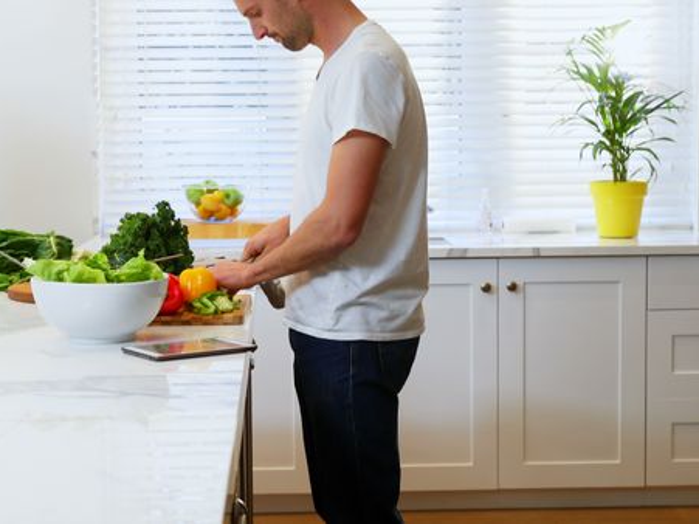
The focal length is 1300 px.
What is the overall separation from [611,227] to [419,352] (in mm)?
764

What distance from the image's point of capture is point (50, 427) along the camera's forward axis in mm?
1397

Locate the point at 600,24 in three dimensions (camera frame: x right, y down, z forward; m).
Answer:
(0.82, -0.78, 4.26)

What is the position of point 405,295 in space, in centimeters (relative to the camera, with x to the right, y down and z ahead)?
(10, 6, 236)

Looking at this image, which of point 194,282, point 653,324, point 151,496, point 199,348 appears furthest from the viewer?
point 653,324

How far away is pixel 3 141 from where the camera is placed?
4.17 meters

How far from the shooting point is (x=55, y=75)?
13.5ft

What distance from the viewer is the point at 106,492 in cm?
114

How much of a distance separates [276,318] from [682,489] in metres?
1.31

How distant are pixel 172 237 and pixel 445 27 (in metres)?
2.00

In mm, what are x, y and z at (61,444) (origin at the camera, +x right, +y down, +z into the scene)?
(-293, 185, 1320)

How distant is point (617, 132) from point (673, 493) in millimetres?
1118

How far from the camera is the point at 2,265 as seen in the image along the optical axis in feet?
8.73

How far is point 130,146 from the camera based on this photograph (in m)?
4.23

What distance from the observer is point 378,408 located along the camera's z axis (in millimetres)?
2354

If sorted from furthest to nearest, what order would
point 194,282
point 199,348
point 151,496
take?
point 194,282 → point 199,348 → point 151,496

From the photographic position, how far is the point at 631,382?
378 cm

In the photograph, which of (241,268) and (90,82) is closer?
(241,268)

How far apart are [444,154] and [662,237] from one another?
2.50 ft

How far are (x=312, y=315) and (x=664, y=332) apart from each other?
1.71 metres

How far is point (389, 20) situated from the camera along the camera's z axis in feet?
13.8

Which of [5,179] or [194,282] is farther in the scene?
[5,179]

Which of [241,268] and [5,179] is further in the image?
[5,179]
